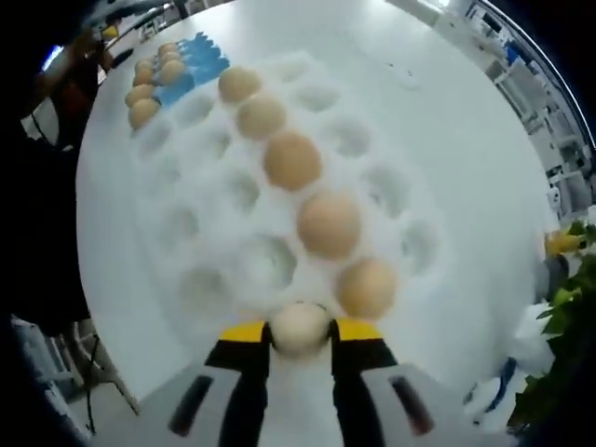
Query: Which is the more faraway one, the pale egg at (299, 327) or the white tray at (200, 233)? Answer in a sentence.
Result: The white tray is deeper.
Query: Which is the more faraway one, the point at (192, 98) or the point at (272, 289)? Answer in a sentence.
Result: The point at (192, 98) is deeper.
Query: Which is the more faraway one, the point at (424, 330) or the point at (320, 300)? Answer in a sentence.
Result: The point at (424, 330) is deeper.
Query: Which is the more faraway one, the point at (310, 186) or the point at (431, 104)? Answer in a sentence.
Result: The point at (431, 104) is deeper.
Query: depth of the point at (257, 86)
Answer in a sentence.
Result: The camera is 13.9 centimeters from the point at (257, 86).
